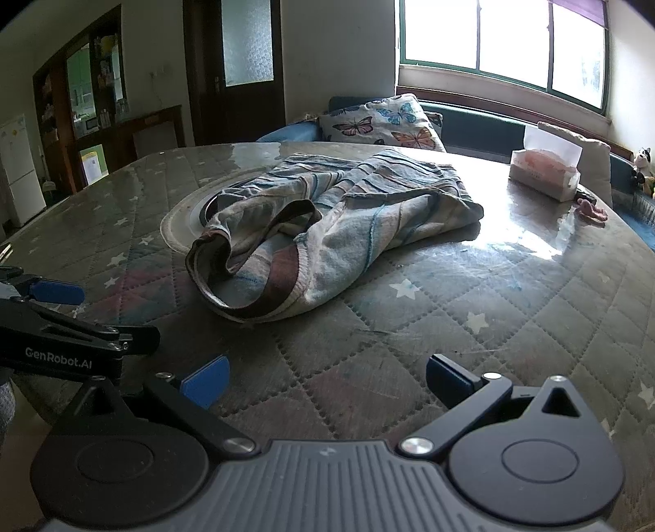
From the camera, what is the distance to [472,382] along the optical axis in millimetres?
86

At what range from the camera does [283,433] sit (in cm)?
12.4

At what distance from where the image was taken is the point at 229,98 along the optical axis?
2007mm

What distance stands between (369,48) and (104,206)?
1.986 metres

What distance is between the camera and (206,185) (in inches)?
15.51

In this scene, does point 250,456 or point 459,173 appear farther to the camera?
point 459,173

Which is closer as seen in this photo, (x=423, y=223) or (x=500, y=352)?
(x=500, y=352)

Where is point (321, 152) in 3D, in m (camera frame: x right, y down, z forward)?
(-0.012, -0.243, 0.535)

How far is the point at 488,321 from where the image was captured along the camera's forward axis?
17.7 centimetres

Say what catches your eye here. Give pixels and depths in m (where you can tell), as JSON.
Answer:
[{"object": "brown band", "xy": [283, 278]}, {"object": "tissue box", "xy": [544, 172], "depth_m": 0.382}]

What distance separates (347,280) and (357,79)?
205.6 centimetres

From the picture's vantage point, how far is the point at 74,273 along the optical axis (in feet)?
0.745

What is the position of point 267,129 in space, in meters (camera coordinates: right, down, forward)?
(-0.443, -1.126, 2.019)

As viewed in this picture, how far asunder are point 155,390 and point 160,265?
0.640 ft

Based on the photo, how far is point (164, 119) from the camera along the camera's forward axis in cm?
193.5

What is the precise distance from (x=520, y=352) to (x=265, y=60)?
243.1 cm

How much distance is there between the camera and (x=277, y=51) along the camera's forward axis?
1638mm

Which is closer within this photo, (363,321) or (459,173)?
(363,321)
